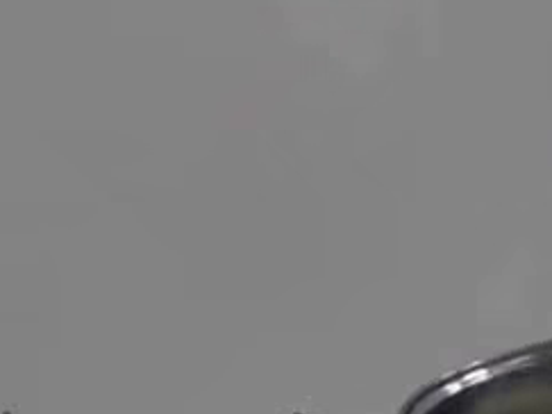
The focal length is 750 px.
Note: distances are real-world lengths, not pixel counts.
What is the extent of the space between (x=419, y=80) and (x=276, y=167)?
14.0cm

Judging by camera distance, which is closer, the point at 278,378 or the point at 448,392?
the point at 448,392

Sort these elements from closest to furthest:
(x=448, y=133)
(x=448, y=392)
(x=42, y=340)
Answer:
(x=448, y=392)
(x=42, y=340)
(x=448, y=133)

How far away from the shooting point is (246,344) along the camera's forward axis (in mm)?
649

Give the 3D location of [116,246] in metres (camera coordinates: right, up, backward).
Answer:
(-0.134, -0.033, -0.619)

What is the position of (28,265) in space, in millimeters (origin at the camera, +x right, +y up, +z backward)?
(-207, -48, -601)

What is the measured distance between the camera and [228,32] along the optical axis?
63.6 centimetres

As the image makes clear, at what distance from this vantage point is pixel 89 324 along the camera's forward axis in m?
0.616

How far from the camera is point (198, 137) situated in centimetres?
63.2

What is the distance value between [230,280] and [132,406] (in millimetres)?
137

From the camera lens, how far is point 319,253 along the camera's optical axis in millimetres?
661

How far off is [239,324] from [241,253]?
6.1cm

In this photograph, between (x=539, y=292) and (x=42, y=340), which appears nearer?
(x=42, y=340)

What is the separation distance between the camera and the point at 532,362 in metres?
0.485

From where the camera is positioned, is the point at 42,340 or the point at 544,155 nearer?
the point at 42,340

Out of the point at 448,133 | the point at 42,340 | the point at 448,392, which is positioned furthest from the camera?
the point at 448,133

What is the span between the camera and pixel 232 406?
64.9cm

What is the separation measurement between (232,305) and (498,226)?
0.783ft

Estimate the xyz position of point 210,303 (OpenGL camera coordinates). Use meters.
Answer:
(-0.058, -0.083, -0.640)

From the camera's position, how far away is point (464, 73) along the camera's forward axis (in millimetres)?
682

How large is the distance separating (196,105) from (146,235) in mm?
116

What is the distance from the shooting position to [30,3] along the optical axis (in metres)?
0.596

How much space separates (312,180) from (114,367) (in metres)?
0.231
